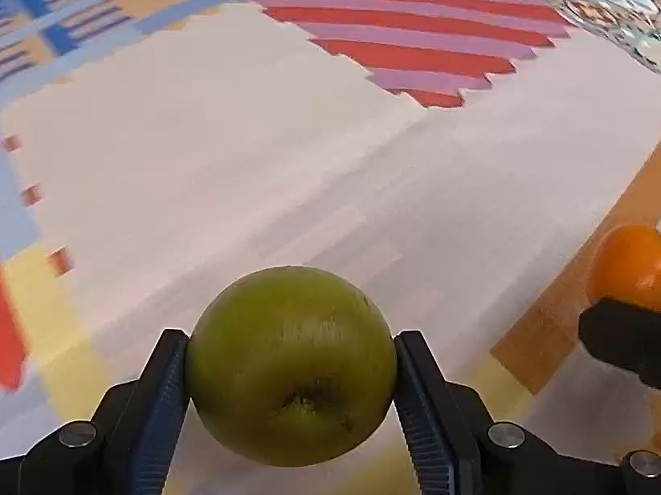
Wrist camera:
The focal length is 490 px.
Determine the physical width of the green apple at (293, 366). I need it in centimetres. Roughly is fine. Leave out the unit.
5
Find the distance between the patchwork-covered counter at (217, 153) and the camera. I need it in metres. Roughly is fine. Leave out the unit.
0.23
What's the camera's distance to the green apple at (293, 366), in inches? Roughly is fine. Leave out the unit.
4
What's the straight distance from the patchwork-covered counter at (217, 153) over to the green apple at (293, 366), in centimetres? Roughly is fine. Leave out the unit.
15
